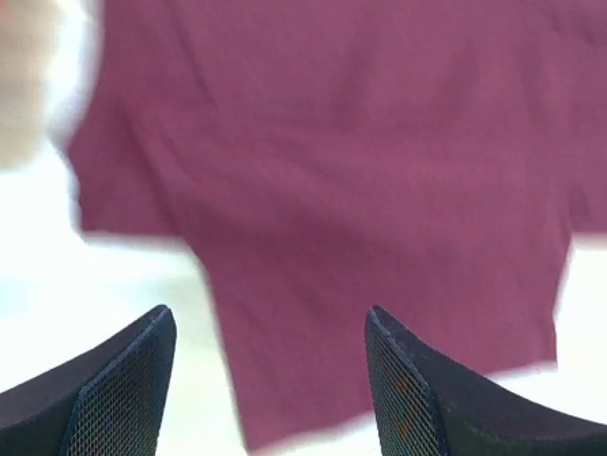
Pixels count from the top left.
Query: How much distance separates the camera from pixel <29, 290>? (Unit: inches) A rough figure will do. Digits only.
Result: 10
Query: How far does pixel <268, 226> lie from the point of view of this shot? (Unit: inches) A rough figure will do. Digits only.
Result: 10
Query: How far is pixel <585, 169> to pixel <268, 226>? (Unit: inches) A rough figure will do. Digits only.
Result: 7
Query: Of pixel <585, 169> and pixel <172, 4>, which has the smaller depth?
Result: pixel <172, 4>
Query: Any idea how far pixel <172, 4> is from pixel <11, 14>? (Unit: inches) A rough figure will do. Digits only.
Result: 3
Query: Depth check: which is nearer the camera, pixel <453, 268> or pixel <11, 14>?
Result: pixel <11, 14>
